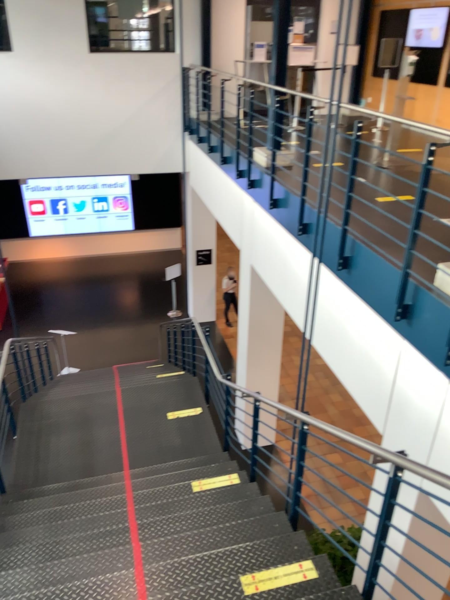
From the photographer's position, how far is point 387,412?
3.74 m

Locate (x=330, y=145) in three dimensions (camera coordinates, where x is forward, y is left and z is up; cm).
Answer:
(401, -86, 120)

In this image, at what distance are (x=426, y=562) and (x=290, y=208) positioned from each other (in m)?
3.33

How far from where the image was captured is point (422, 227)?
304 centimetres

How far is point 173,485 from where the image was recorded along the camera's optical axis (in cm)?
411

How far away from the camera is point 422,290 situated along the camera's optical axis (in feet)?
10.8

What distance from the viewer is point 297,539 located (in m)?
2.93

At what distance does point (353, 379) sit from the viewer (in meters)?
4.32

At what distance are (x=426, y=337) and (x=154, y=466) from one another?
2721mm

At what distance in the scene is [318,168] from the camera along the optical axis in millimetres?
4316

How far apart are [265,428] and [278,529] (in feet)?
2.68

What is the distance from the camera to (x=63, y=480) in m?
4.58

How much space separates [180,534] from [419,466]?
1711mm

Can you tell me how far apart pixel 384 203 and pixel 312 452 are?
5.60 feet

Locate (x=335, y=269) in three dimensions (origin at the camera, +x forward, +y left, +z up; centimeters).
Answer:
(421, -95, 20)

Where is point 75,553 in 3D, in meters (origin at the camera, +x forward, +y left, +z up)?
(3.18, 0.96, -1.67)

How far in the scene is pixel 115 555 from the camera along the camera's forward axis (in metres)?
3.06

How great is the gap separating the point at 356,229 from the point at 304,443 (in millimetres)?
1726
